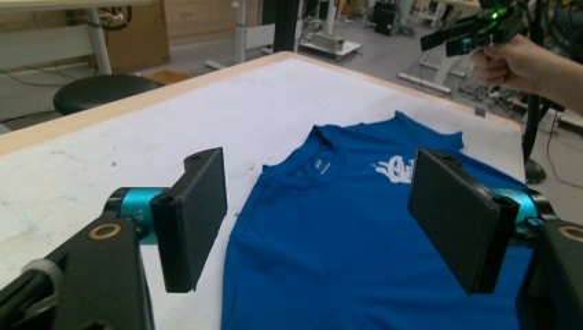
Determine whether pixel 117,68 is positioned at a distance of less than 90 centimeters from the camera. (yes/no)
No
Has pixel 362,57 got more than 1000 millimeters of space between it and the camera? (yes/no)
Yes
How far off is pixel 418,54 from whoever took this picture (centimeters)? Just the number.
356.4
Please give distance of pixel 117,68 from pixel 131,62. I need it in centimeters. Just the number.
11.0
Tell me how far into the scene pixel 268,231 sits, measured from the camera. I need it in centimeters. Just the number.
27.1
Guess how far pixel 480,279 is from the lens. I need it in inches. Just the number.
2.9
